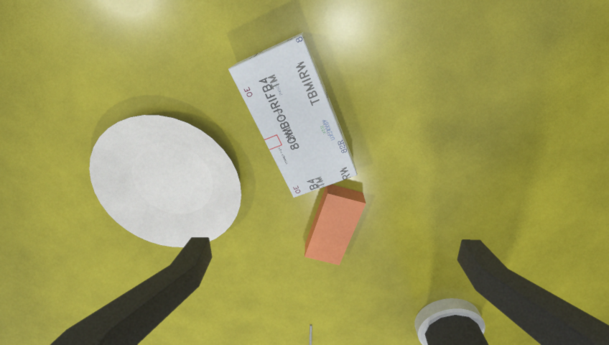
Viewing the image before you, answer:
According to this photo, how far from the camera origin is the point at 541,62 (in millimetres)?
305

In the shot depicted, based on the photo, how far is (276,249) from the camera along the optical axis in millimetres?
413

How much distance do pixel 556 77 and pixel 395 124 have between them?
15.5 cm

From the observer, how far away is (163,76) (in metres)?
0.320

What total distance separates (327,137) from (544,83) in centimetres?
21.7

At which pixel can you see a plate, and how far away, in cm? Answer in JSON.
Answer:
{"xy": [164, 180], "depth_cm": 36.8}

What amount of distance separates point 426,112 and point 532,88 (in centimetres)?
10.1

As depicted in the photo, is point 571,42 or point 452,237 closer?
point 571,42

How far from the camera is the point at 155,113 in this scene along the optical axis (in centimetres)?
33.7

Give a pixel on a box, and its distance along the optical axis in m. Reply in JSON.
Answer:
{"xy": [295, 115], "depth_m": 0.295}

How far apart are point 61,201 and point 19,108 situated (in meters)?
0.113

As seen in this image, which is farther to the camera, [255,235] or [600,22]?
[255,235]

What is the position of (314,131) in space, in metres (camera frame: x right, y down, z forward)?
(0.010, -0.038, 0.301)

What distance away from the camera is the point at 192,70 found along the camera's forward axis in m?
0.317

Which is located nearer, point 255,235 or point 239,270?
point 255,235

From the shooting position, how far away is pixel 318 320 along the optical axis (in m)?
0.469

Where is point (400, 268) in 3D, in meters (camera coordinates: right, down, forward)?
(0.124, 0.124, 0.422)

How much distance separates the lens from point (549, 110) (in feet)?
1.066

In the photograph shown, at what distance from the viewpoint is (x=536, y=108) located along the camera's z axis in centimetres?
32.4

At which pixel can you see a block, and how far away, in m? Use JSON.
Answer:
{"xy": [334, 223], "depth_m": 0.365}
